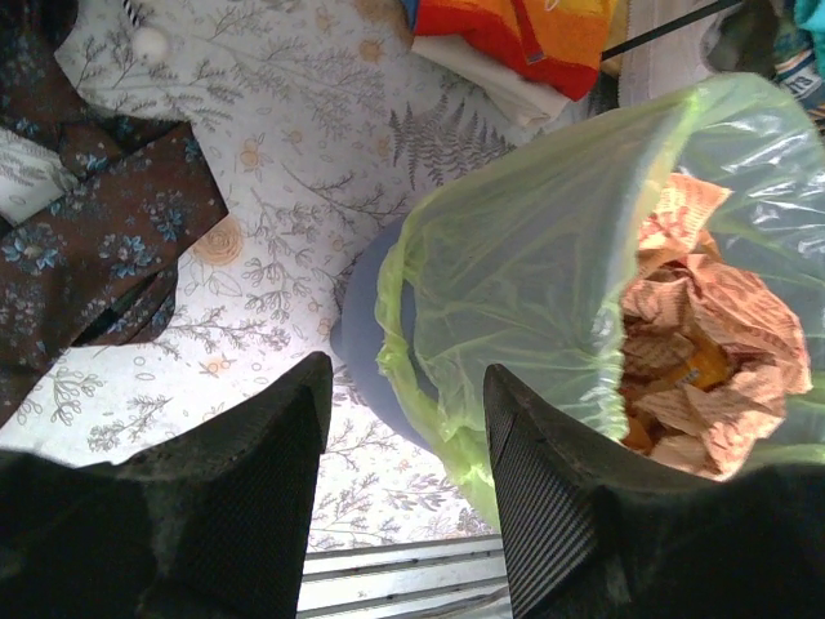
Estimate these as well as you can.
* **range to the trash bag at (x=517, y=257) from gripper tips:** 3.5 inches
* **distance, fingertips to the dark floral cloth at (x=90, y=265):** 9.8 inches
